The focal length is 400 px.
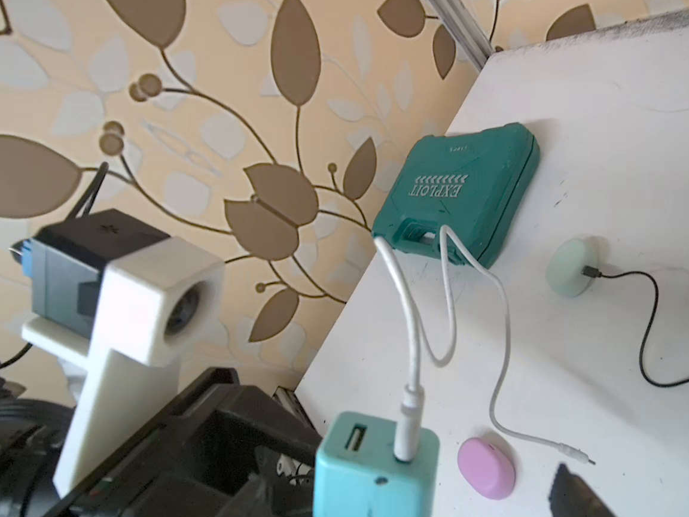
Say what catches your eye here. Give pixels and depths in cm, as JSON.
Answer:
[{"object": "mint round case", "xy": [577, 267], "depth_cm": 39.2}]

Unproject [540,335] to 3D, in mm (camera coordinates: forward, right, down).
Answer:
(402, 212, 77)

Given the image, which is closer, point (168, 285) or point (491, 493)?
point (168, 285)

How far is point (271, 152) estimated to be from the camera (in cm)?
68.8

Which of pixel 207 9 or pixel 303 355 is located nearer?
pixel 207 9

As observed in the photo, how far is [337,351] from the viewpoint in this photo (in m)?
0.687

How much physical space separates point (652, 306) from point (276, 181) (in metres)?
0.562

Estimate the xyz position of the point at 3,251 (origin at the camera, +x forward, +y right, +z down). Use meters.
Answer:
(0.579, -0.419, -0.006)

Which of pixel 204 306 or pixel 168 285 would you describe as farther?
pixel 204 306

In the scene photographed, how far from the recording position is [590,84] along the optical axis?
0.507m

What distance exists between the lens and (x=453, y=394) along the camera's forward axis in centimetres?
45.6

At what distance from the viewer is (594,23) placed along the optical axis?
0.549 metres

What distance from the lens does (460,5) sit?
0.726m

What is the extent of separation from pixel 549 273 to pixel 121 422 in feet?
1.329

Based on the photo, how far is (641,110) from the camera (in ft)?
1.400

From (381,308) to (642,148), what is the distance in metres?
0.407

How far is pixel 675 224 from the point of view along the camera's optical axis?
1.119 feet

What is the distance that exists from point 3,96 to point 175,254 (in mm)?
539
